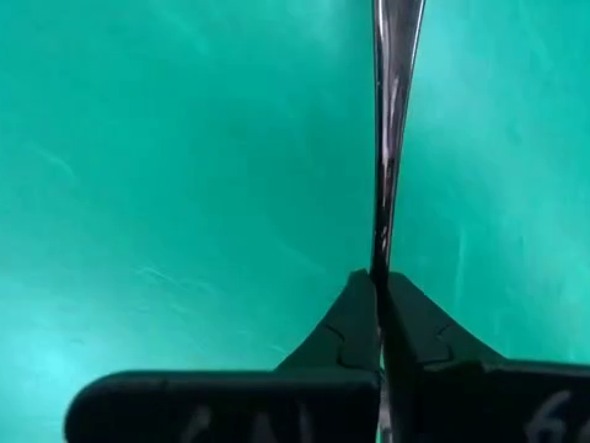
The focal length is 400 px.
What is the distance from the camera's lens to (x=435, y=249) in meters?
0.144

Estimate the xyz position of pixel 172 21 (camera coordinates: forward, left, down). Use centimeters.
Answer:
(13.4, 4.0, -6.5)

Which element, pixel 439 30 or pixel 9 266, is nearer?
pixel 439 30

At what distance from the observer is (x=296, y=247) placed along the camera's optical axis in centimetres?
14.9

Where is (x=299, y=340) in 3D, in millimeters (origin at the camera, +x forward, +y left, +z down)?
(160, -2, 47)

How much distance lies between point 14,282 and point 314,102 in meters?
0.134

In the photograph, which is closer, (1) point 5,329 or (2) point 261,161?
(2) point 261,161

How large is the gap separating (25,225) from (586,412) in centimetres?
17.6

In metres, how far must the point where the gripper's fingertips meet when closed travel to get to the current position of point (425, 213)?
0.048

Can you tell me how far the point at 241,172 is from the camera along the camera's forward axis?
0.144 metres

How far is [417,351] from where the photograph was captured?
6.4cm

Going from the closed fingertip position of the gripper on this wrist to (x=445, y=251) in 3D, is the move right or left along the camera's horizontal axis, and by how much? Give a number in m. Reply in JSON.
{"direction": "right", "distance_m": 0.036}

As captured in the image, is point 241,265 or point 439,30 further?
point 241,265

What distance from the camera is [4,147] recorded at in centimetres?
14.9

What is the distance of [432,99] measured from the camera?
130 millimetres

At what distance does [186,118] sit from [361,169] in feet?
0.207

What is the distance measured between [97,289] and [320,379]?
0.148m

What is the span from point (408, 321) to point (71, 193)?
131 mm

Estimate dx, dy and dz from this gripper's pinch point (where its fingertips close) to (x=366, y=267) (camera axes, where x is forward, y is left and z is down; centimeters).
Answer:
(4.0, -0.7, -0.2)

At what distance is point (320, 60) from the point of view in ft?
0.429

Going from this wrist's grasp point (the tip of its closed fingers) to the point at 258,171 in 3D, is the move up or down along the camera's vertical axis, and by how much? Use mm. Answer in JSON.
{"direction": "up", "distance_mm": 37}

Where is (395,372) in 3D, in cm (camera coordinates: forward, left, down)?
(7.6, -2.0, 2.9)

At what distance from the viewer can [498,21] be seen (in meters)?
0.123

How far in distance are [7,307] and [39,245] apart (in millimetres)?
32

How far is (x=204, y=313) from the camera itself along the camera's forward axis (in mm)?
160
